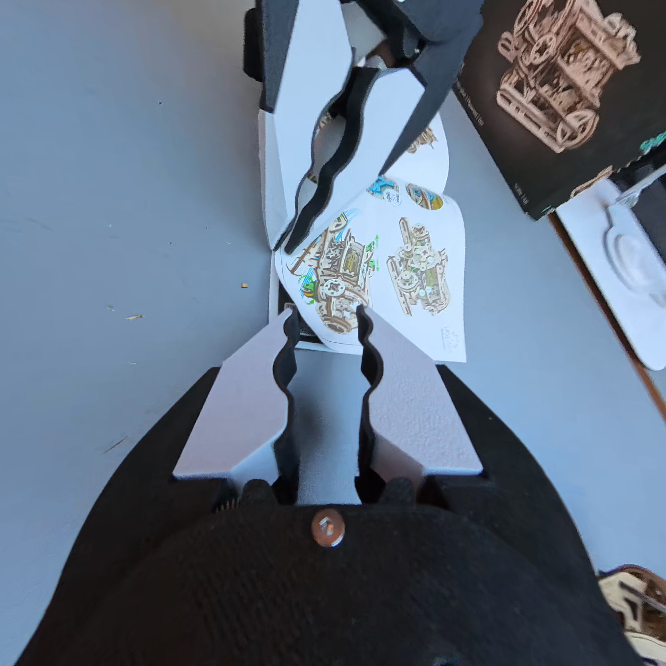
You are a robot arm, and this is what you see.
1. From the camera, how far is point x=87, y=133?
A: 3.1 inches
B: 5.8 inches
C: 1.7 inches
B
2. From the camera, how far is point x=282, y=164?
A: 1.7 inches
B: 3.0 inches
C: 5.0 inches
C
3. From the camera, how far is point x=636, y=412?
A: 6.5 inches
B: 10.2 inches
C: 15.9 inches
B
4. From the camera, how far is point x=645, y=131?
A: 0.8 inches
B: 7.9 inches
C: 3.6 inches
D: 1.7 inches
B
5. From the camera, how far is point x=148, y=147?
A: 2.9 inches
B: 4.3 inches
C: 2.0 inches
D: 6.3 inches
D
